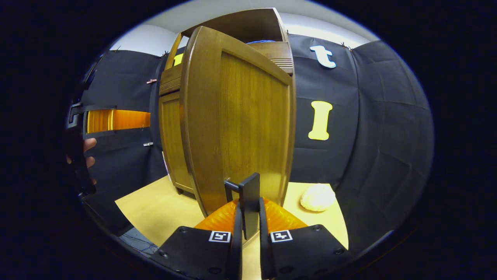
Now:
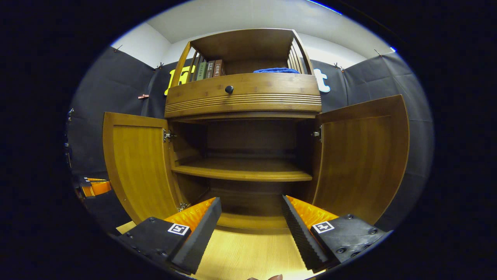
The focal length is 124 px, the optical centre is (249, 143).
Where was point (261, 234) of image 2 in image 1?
hidden
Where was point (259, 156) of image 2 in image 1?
hidden
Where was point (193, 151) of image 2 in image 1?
hidden
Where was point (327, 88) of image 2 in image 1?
[332, 64]
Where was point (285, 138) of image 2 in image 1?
hidden
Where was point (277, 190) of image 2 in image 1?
hidden
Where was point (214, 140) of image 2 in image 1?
hidden
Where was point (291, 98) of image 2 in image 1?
hidden
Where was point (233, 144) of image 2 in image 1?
hidden
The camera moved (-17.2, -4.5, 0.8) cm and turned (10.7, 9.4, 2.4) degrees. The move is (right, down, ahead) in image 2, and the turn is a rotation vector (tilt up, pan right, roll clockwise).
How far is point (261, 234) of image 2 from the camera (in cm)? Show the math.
Match in image 1: hidden, so can't triangulate
Depth ≈ 42.9 cm
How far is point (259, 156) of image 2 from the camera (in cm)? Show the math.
Match in image 1: hidden, so can't triangulate
Depth ≈ 69.5 cm
